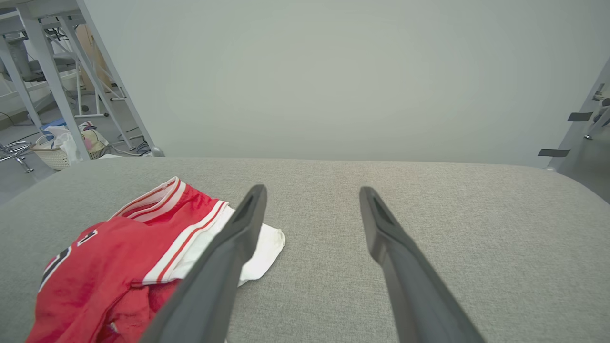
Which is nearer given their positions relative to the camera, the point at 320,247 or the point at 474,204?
the point at 320,247

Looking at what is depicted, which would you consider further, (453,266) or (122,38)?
(122,38)

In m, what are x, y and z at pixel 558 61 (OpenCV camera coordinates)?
(0.490, -0.212, 0.425)

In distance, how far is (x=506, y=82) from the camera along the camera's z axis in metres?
0.469

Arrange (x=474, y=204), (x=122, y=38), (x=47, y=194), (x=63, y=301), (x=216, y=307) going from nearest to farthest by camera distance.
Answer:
(x=216, y=307) → (x=63, y=301) → (x=474, y=204) → (x=47, y=194) → (x=122, y=38)

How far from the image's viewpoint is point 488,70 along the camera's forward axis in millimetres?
464

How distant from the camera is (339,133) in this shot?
2.049 ft

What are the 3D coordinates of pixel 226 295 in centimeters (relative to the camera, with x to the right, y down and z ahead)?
(-2.2, 3.6, 6.7)

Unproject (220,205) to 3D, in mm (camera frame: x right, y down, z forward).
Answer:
(-120, 50, 335)

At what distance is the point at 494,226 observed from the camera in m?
0.282

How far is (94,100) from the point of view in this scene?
7.273ft

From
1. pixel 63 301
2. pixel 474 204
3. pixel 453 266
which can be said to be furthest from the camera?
pixel 474 204

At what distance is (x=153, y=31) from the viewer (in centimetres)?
57.1

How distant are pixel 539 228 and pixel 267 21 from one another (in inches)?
22.99

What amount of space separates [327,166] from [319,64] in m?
0.254

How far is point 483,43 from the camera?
438mm

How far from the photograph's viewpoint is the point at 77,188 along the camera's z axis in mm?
430

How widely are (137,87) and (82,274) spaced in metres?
0.673

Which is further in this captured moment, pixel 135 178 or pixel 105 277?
pixel 135 178

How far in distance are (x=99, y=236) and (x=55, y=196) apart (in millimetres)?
326

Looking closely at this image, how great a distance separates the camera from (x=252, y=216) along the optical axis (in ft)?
0.296

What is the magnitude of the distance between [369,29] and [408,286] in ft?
1.717

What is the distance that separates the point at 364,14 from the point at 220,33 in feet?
1.063
